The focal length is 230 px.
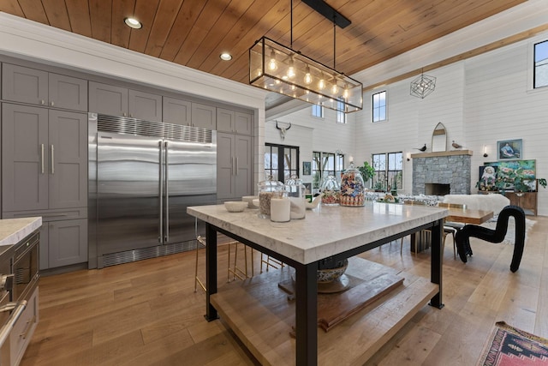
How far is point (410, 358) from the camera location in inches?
57.7

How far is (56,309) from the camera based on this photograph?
6.73 ft

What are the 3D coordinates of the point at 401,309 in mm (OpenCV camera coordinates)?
(869, 866, 1598)

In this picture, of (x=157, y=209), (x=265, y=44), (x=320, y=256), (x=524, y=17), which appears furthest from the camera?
(x=157, y=209)

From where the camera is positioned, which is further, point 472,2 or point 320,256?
point 472,2

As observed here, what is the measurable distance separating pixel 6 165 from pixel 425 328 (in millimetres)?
4241

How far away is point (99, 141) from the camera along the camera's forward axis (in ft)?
9.70

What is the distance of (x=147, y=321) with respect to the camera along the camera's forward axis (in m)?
1.89

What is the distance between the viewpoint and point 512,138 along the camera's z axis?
7.58 metres

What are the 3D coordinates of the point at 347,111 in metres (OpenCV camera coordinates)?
(0.93, -0.92, 2.98)

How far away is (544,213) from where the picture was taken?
704 cm

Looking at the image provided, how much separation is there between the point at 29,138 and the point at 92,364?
252 cm

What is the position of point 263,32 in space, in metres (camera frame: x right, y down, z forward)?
(-0.12, -1.68, 2.61)

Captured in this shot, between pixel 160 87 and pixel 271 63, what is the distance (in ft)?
7.06

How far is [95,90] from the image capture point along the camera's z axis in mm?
2936

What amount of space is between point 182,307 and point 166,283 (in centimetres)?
60

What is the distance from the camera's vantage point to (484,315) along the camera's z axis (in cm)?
192

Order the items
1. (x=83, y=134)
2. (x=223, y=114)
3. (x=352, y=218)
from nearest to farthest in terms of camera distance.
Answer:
1. (x=352, y=218)
2. (x=83, y=134)
3. (x=223, y=114)

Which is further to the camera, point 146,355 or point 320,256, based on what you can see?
point 146,355

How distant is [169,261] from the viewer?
3238mm

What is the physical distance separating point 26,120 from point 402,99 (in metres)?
11.8

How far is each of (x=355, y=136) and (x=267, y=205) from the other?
1169 cm
